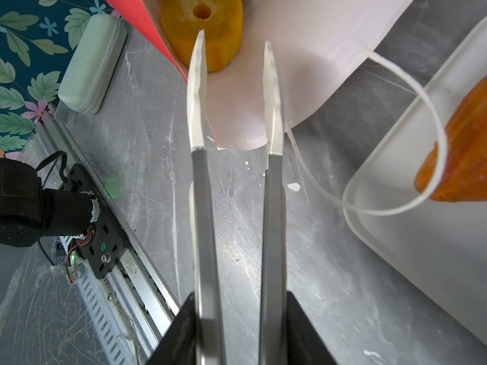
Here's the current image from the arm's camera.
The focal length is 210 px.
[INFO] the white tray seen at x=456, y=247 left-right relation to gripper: right
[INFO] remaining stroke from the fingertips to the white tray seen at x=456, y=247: 6.3 cm
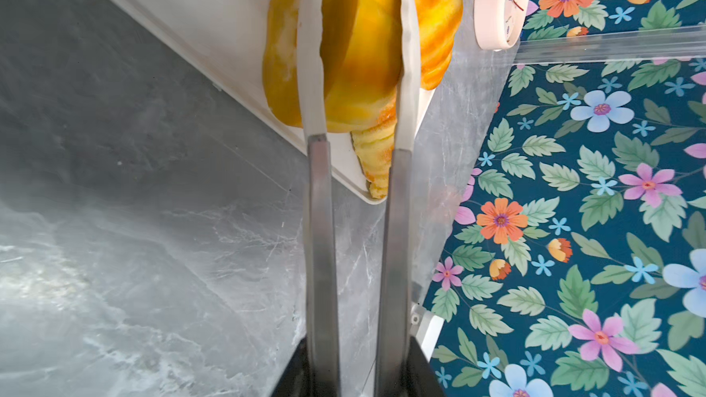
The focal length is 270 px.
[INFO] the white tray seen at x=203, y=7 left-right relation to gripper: left
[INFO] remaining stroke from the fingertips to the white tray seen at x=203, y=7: 10.2 cm
